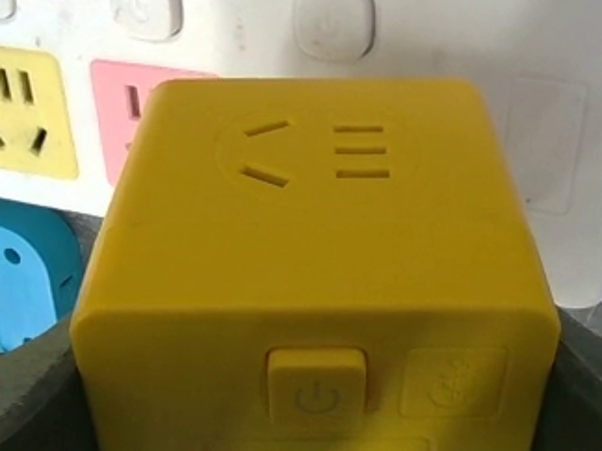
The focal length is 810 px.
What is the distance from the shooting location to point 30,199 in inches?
8.33

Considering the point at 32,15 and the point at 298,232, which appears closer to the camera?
the point at 298,232

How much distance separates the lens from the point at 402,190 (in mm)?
111

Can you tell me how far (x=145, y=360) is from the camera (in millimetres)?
98

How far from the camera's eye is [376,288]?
0.097m

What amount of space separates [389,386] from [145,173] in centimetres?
4.5

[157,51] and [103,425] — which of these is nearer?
[103,425]

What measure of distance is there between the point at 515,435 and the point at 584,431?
0.018 metres

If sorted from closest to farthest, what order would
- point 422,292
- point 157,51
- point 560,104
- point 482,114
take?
point 422,292, point 482,114, point 560,104, point 157,51

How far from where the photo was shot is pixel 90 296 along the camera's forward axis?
0.097 metres

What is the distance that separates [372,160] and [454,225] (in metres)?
0.018

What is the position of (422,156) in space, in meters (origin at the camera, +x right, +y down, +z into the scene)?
(0.018, -0.010, 0.117)

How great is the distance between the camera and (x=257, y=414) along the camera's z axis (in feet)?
0.338

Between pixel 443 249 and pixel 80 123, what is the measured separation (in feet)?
0.384

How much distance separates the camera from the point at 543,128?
153mm

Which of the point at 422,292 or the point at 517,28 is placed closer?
the point at 422,292

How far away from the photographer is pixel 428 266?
100 millimetres

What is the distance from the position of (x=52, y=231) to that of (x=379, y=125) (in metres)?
0.155

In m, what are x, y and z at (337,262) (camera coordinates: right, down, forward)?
(0.005, 0.005, 0.100)

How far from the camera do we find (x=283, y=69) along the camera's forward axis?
16.5cm

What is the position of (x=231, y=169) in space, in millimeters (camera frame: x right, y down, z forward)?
(-10, -8, 115)

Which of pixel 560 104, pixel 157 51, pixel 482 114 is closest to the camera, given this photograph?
pixel 482 114
